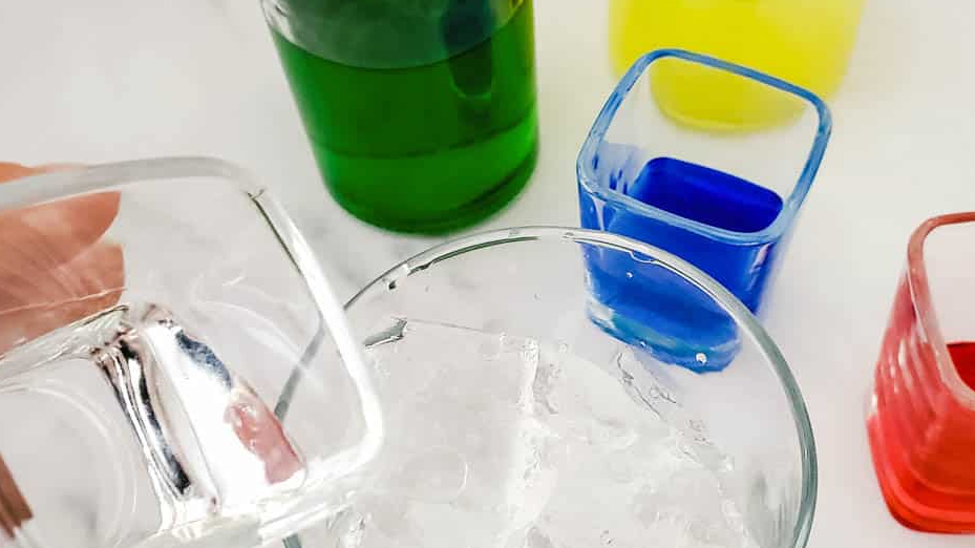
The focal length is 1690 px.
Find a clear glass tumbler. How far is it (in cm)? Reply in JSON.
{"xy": [554, 535], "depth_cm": 26.8}
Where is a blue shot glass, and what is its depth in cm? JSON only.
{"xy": [693, 204], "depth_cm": 31.4}
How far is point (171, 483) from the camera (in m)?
0.245
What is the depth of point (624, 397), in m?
0.286
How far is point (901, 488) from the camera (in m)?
0.290
